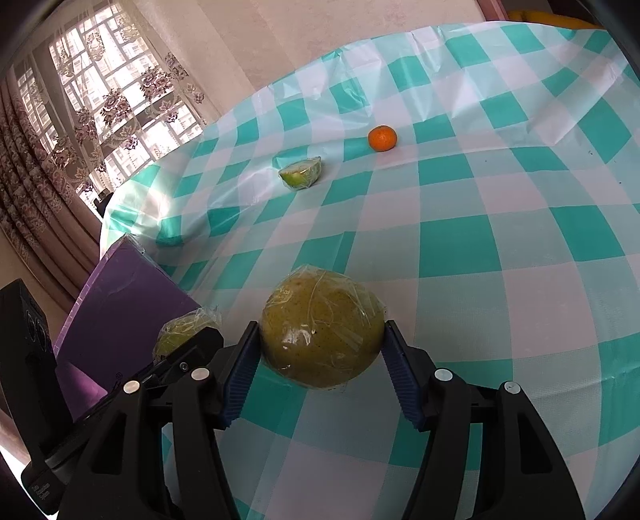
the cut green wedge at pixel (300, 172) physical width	2 inches
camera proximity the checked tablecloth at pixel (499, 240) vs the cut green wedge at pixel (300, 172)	The checked tablecloth
